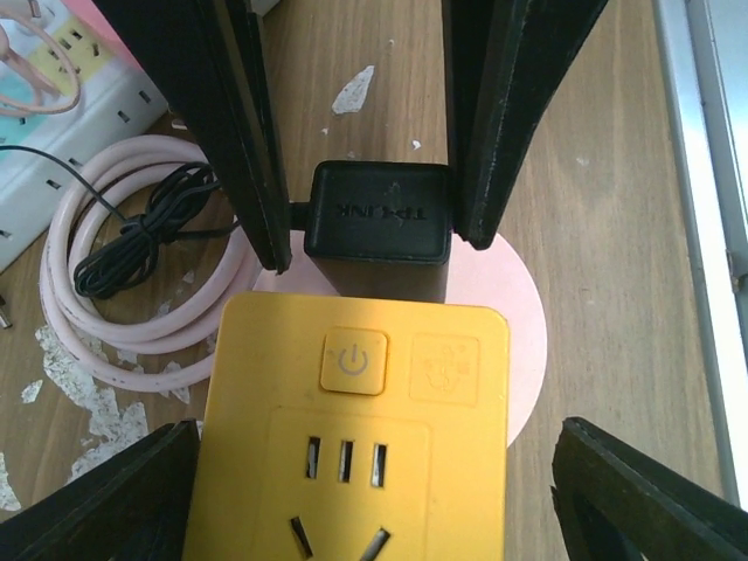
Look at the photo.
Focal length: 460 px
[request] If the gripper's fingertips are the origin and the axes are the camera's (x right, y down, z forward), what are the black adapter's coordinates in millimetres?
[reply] (1, -47, 12)
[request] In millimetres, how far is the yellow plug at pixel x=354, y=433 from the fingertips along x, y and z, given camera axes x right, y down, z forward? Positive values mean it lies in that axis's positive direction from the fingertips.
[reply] (-4, -7, -10)
